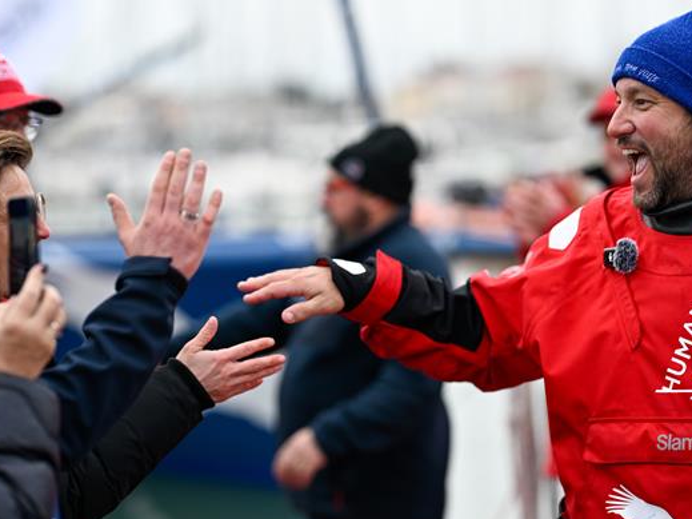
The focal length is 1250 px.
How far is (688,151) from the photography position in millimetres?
2435

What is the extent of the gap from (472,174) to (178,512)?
393 centimetres

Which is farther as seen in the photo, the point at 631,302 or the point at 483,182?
the point at 483,182

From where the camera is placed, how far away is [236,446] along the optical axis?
753 centimetres

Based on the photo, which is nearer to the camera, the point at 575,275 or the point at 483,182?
the point at 575,275

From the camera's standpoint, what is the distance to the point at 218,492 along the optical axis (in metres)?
7.55

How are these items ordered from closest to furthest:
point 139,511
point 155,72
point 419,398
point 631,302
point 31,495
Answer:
point 31,495 < point 631,302 < point 419,398 < point 139,511 < point 155,72

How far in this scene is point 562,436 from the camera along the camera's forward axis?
2409 millimetres

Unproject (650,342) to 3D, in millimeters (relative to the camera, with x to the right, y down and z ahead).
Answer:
(555, 151, 2281)

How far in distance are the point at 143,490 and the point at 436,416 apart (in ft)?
12.6

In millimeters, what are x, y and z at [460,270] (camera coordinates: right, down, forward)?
(511, 48, 5568)

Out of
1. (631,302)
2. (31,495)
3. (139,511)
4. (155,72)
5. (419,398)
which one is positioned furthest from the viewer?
(155,72)

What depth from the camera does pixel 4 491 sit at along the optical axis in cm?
144

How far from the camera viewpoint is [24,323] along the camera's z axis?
4.93 ft

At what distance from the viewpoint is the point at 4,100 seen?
10.4 ft

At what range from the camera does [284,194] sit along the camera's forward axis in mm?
9134

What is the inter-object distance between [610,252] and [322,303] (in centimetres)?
56

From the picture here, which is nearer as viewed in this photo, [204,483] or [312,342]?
[312,342]

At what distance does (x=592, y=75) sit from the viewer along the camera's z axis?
8.75 m

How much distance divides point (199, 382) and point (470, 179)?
24.2 ft

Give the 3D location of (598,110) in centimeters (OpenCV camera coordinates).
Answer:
(86, -51, 428)

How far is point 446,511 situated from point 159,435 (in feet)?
7.84

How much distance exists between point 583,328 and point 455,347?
29cm
